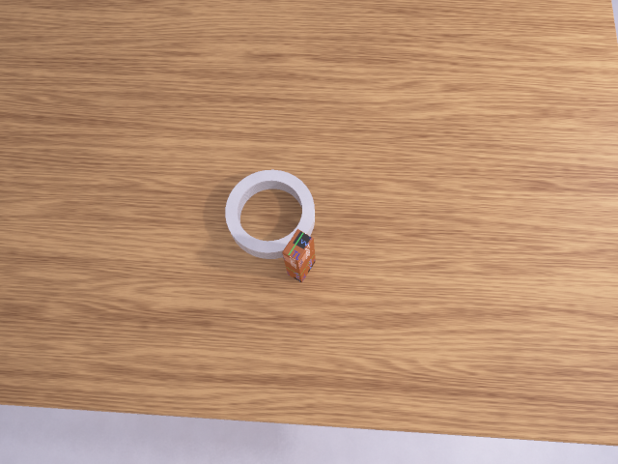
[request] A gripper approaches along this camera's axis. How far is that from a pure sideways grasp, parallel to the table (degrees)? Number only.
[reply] 70
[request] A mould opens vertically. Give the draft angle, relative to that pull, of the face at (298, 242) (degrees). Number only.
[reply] 90
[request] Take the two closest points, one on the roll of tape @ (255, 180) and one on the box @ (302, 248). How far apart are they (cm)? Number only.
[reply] 0.6
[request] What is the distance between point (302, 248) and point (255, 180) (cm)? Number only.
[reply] 13.6
